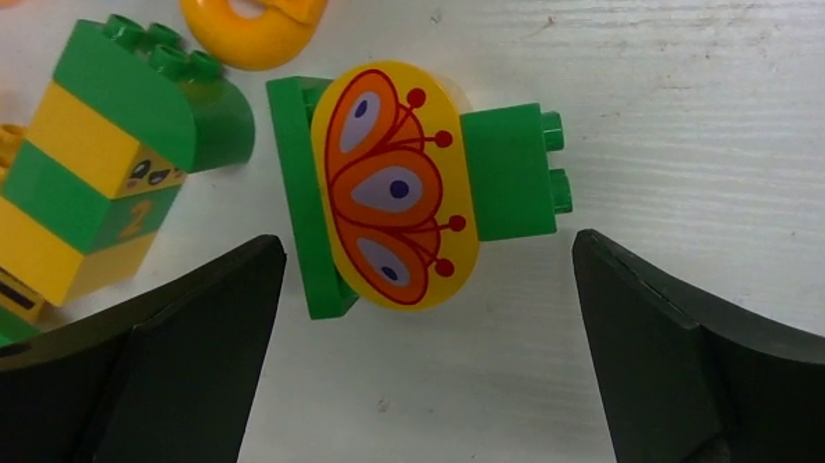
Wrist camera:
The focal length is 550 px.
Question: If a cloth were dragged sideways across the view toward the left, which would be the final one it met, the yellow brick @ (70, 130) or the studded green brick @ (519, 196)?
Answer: The yellow brick

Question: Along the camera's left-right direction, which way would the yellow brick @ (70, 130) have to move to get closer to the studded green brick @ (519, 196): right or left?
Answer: Right

